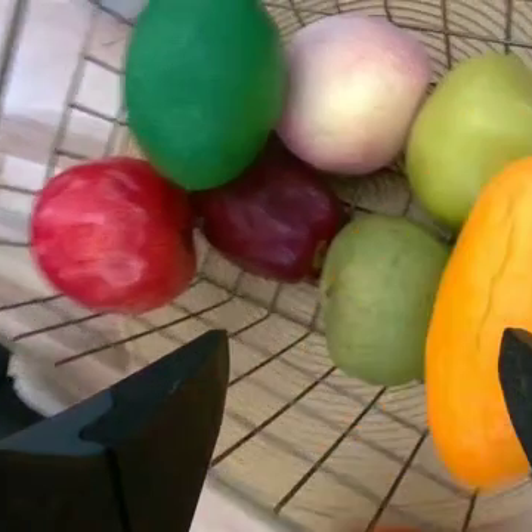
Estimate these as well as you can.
Operator: Trimming the image from the top edge downward, which of the green pear or the yellow-green apple at pixel (492, 124) stays visible longer?
Robot: the green pear
Operator: Trimming the image upward from its lower edge, which of the yellow-green apple at pixel (492, 124) or the green pear is the last to be trimmed off?
Robot: the yellow-green apple
Operator: Suppose the green pear gets flicked horizontally so it crosses the whole picture before leaving. Does it go right or left?
Robot: left
Operator: If someone behind the camera can't find the green pear, should I say check to the left or right of the yellow-green apple at pixel (492, 124)?
Robot: left
Operator: In a mirror-image copy of this photo, is the dark red fruit at pixel (272, 220) to the left or right of the yellow-orange fruit at pixel (522, 316)?
Robot: right
Operator: Suppose this photo were printed on window glass so it reads correctly from indoors. Seen from outdoors, is the yellow-orange fruit at pixel (522, 316) to the right or left of the dark red fruit at pixel (272, 220)?
Robot: left
